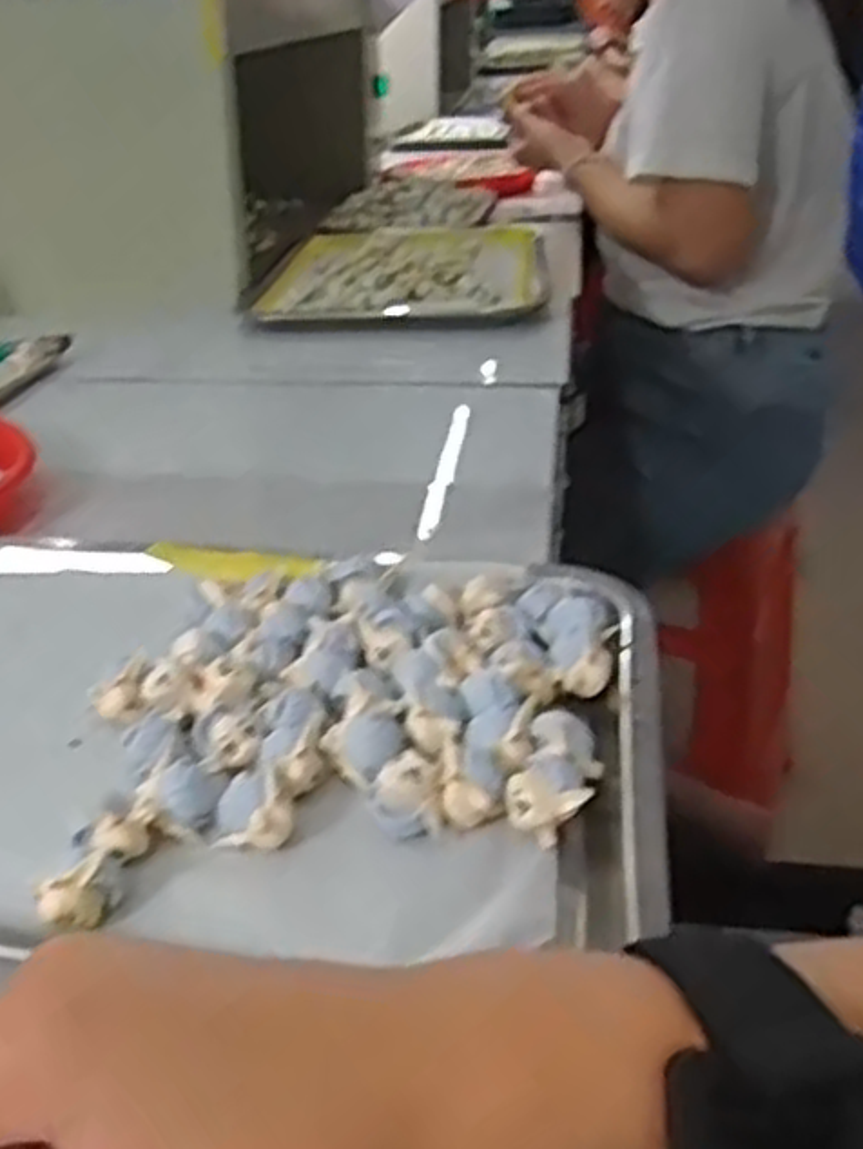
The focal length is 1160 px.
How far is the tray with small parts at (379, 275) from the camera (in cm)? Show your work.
Endpoints: (266, 285), (548, 275)
True size: about 27.3 cm
Apparent size = sqrt((548 - 266)^2 + (285 - 275)^2) = 282 px
Depth = focal length * true size / apparent size = 1160 * 27.3 / 282 = 112.3 cm
